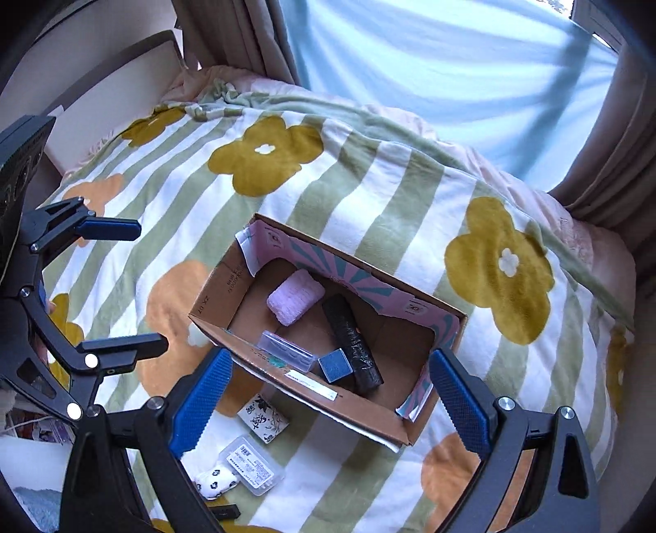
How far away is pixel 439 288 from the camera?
35.5cm

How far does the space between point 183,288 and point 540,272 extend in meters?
0.66

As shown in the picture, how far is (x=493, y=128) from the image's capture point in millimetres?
572

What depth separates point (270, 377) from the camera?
0.26 meters

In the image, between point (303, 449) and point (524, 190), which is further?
point (524, 190)

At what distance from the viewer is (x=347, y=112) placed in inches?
20.31

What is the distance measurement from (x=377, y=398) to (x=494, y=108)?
0.86 meters

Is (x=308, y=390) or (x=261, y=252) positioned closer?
(x=308, y=390)

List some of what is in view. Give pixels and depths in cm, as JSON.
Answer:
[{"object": "floral packet", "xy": [263, 416], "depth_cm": 30.3}]

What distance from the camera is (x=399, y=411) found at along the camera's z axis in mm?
294

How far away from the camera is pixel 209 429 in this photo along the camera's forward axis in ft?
1.01

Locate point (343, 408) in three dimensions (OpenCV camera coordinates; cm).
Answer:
(1.7, 14.2, 25.3)

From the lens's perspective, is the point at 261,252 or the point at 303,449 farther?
the point at 261,252

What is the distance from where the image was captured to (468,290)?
13.90 inches

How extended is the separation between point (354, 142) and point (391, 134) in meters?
0.09

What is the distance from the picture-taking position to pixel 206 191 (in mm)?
456

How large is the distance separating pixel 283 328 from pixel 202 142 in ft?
1.82

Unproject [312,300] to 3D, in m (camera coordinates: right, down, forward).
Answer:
(-0.023, 0.029, 0.358)
